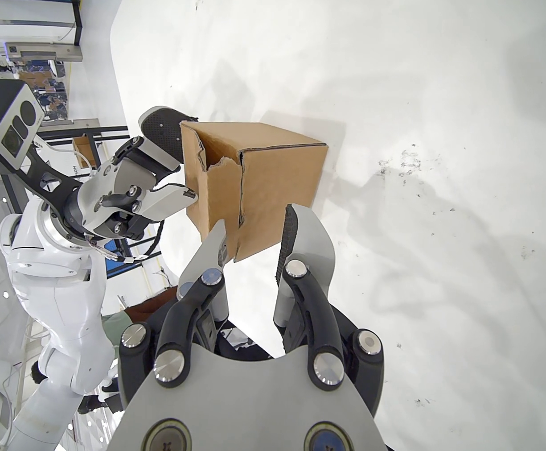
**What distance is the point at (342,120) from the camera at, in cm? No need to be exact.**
15 centimetres.

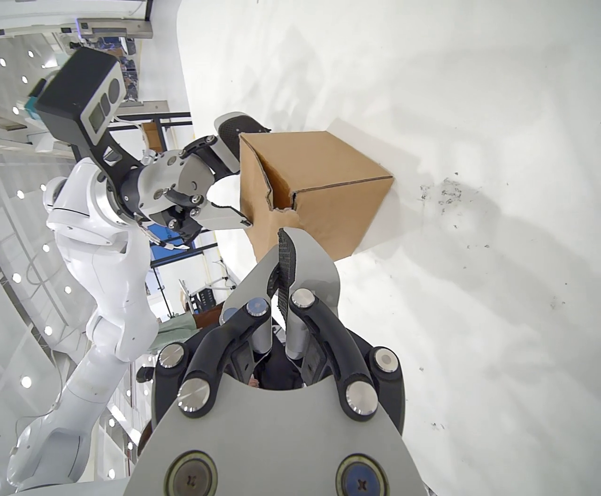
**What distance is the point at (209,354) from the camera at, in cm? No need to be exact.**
6 centimetres.

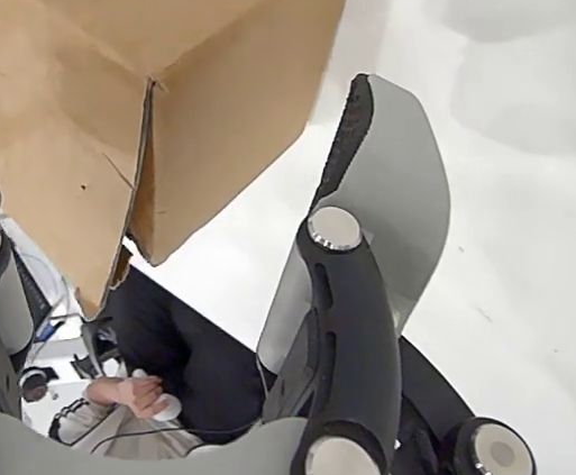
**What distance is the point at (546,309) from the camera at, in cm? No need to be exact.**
20 centimetres.

